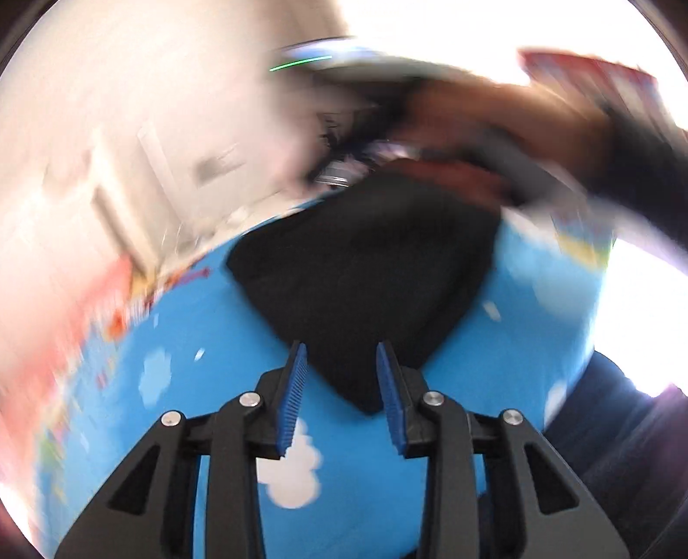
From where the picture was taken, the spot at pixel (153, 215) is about 764 mm away.
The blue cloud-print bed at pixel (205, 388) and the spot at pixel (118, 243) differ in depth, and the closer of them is the blue cloud-print bed at pixel (205, 388).
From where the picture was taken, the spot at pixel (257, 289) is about 290 mm away.
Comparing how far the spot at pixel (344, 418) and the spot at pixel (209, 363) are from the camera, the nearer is the spot at pixel (344, 418).
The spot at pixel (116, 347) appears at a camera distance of 345 mm.
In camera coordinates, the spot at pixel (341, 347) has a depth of 203 mm.
